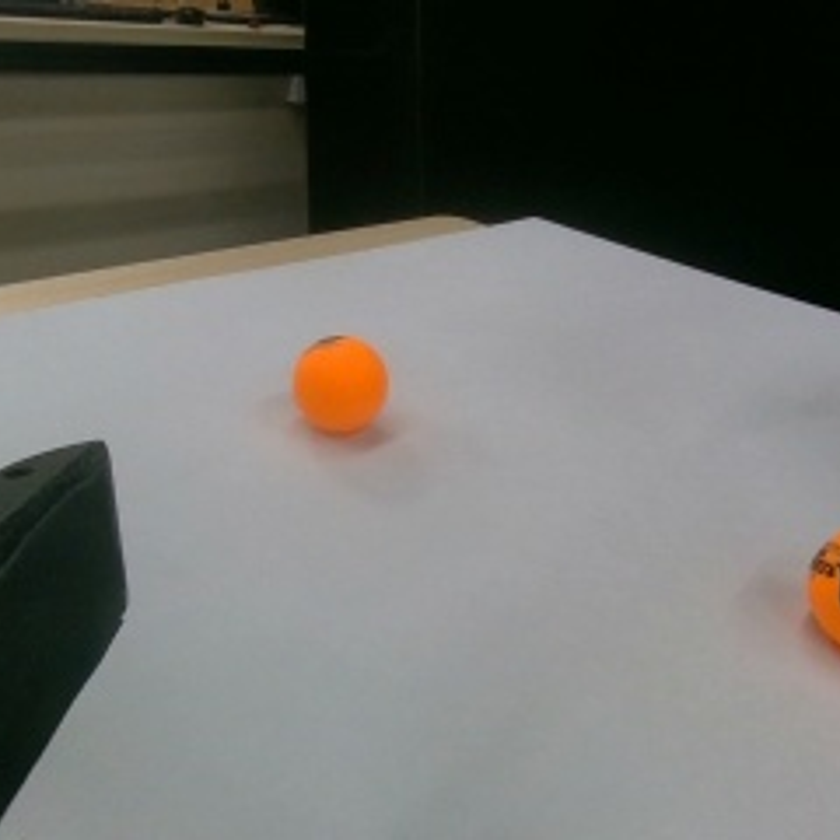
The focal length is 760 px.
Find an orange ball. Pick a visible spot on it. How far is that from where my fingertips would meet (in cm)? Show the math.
Where the fingertips would meet: at (471, 470), depth: about 11.4 cm
Orange ball: at (341, 379), depth: about 30.4 cm
Ahead = object depth - fingertip depth = 30.4 - 11.4 = 19.0 cm
Right of the fingertips: about -3.6 cm
Down from the fingertips: about -2.4 cm
Total distance = sqrt(ahead^2 + right^2 + down^2) = sqrt(19.0^2 + (-3.6)^2 + (-2.4)^2) = 19.5 cm
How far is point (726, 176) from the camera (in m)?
0.958
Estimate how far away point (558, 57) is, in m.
1.148
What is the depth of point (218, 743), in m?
0.188
